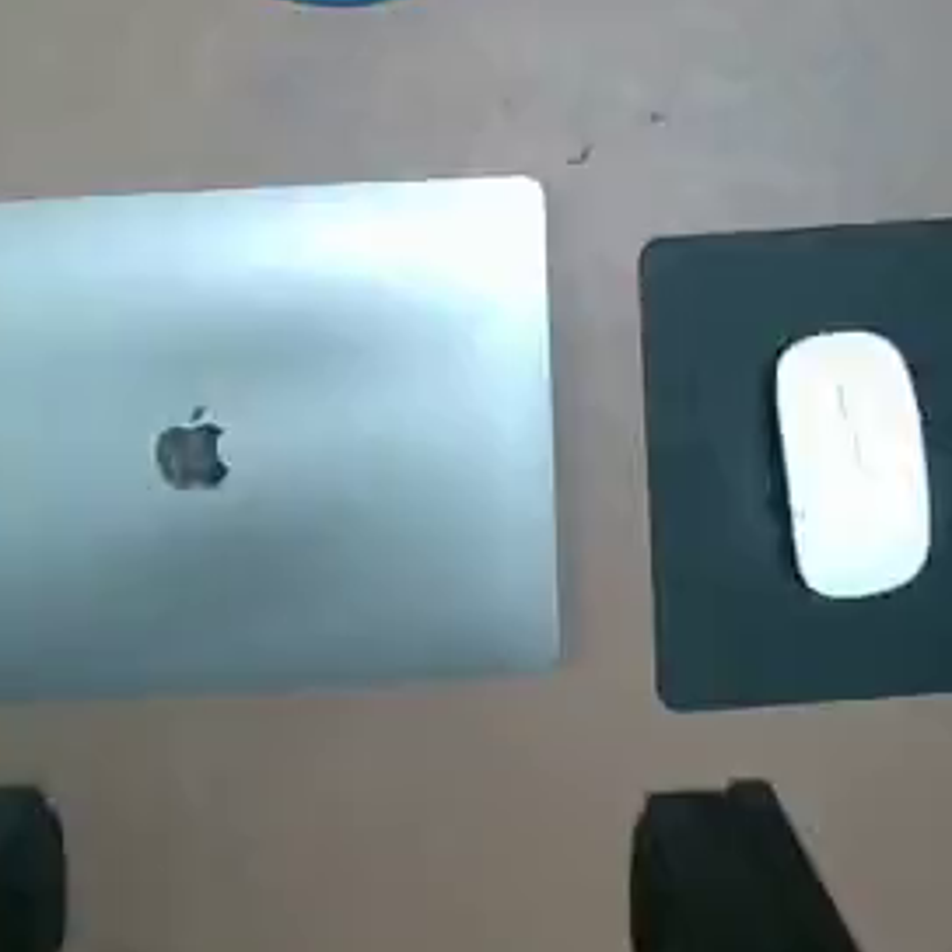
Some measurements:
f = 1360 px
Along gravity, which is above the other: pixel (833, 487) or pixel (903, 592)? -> Pixel (833, 487) is higher.
